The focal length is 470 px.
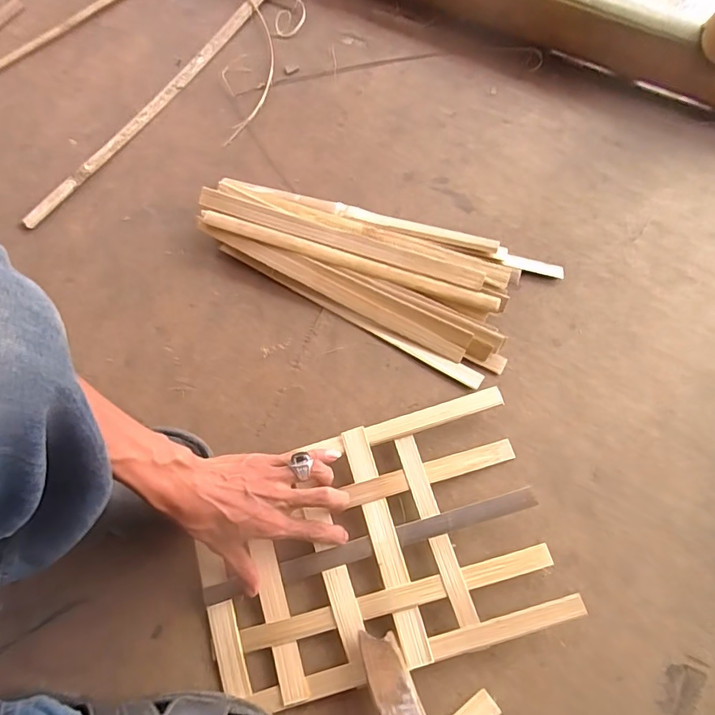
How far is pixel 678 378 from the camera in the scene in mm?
508

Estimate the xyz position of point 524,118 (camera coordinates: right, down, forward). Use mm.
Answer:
(214, -305, 598)

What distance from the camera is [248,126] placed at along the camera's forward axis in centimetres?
60.6

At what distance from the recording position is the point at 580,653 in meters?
0.440

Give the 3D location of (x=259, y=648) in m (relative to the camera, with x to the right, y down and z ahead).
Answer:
(-0.094, 0.279, 0.449)

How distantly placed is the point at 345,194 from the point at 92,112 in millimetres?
369

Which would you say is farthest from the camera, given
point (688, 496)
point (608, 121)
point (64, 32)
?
point (64, 32)

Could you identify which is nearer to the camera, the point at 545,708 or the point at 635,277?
the point at 545,708

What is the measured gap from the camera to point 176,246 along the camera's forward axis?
573 mm

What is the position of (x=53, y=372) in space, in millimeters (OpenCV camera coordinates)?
(-115, 6, 176)

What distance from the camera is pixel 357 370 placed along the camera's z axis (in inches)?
20.63

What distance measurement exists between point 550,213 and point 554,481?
0.314 metres

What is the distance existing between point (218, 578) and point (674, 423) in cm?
49.9

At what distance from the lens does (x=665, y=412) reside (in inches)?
19.63

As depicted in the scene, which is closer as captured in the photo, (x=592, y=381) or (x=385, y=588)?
(x=385, y=588)

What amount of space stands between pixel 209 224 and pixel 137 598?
0.405 meters

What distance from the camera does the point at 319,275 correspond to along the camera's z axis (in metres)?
0.533

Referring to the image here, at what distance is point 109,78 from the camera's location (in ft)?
2.105

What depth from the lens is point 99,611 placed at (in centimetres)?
46.2

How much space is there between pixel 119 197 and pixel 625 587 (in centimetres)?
72.4

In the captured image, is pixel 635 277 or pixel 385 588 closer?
pixel 385 588

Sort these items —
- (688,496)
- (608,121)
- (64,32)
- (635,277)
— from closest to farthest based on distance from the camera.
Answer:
(688,496) < (635,277) < (608,121) < (64,32)

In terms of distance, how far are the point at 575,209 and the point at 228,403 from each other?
0.469 metres
